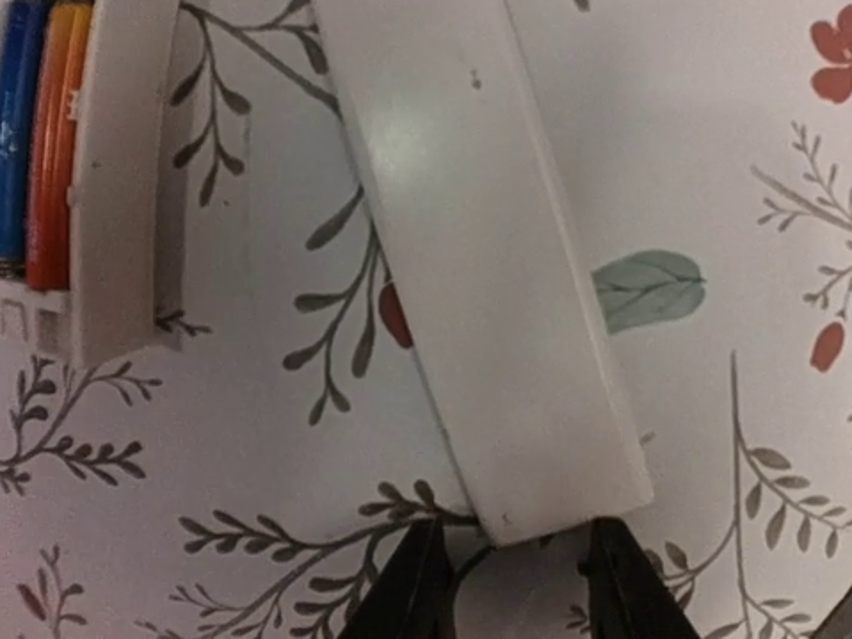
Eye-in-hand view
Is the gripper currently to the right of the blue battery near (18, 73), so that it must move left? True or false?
True
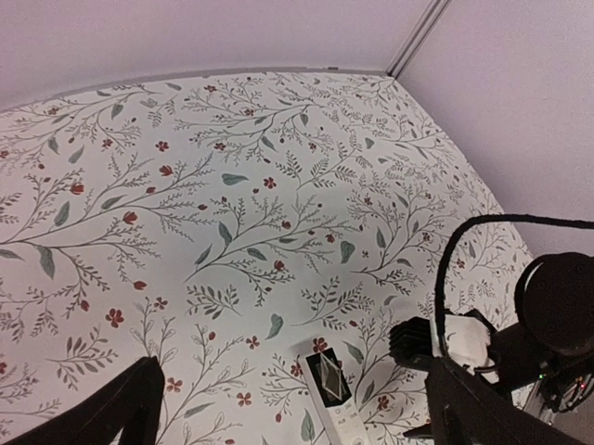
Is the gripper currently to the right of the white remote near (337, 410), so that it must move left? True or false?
False
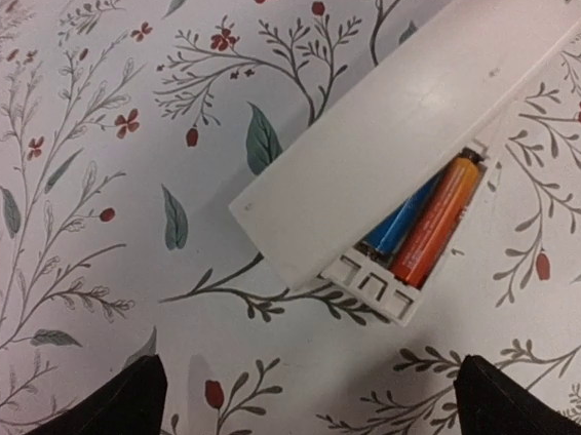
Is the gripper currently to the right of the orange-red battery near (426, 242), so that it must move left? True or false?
False
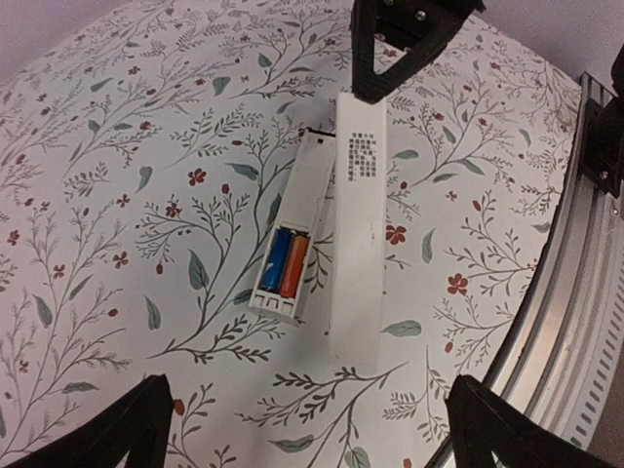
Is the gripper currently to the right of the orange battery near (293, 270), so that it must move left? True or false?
True
